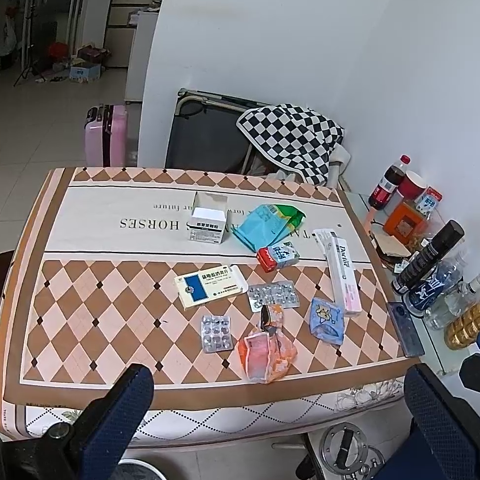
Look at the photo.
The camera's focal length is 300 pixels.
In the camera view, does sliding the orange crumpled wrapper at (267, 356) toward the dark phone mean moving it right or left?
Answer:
Right
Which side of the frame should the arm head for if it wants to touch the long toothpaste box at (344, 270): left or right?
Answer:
Right
